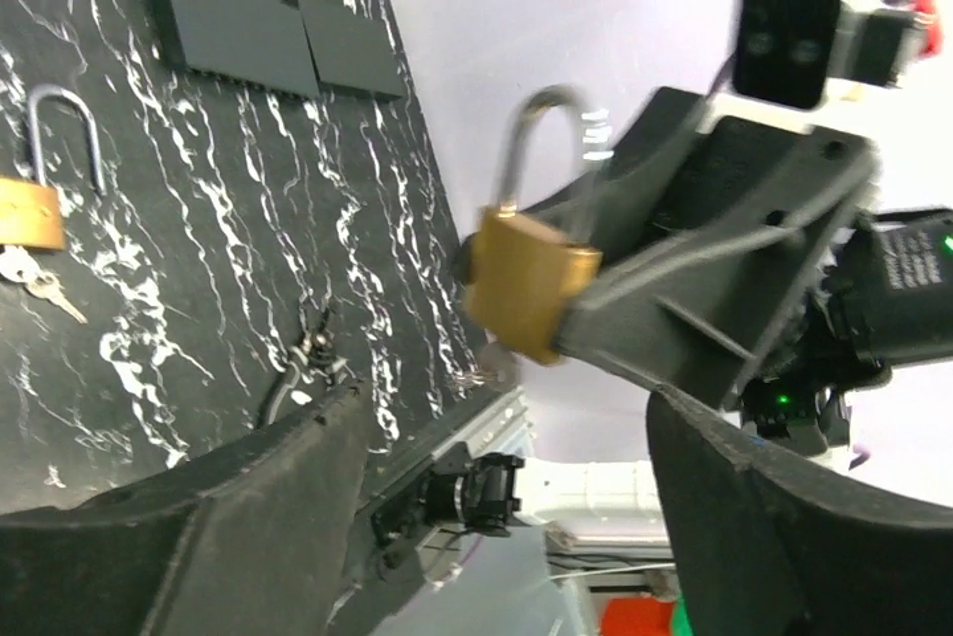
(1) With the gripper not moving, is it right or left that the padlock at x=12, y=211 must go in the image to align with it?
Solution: right
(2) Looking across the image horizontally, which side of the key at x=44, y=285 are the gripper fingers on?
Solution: right
